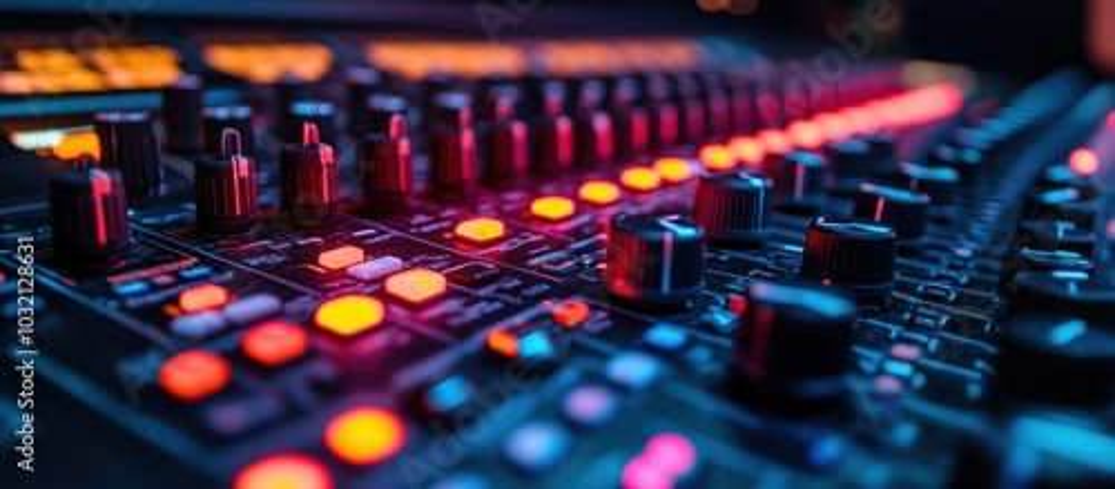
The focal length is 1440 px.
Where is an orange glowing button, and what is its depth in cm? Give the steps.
Location: (364, 436)
Endpoints: (326, 438), (404, 432)
Span in pixels = √((404 - 326)² + (438 - 432)²) = 78 px
Actual span ≈ 1.0 cm
Depth = focal length × actual span / span in pixels = 1440 × 1.0 / 78 = 18.5 cm
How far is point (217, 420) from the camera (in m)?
0.18
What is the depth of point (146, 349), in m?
0.20
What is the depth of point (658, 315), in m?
0.23
